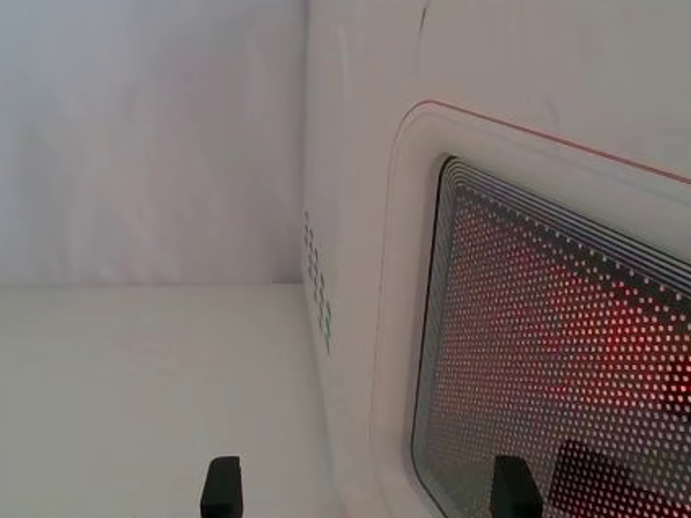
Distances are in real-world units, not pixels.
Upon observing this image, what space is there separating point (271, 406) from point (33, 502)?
0.467 ft

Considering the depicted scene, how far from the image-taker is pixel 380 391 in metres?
0.281

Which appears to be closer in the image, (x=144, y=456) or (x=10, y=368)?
(x=144, y=456)

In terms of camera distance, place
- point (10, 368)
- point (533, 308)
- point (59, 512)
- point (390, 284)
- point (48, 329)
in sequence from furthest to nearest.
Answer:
point (48, 329)
point (10, 368)
point (59, 512)
point (390, 284)
point (533, 308)

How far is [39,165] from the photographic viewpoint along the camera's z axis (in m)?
0.512

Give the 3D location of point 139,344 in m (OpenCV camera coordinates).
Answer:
(-0.150, 0.062, 0.467)

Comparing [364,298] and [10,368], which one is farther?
[10,368]

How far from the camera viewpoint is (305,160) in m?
0.515

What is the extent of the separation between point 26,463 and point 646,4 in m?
0.359

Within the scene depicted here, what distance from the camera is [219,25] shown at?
487 mm

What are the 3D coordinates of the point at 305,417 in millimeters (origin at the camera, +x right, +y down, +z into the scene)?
(-25, 97, 395)

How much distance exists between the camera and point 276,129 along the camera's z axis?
0.523m

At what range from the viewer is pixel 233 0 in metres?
0.482

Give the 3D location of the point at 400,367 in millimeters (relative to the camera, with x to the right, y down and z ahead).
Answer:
(23, 46, 277)

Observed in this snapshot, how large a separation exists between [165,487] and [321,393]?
0.122 m

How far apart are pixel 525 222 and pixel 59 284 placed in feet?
1.559

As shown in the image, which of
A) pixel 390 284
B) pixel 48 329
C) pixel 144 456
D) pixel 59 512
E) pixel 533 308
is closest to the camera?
pixel 533 308

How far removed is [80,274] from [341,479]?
1.094 feet

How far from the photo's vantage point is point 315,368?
17.69 inches

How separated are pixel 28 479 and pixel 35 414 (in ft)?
0.197

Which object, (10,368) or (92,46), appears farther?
(92,46)

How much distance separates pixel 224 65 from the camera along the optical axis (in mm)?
499

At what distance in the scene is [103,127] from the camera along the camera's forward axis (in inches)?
19.97
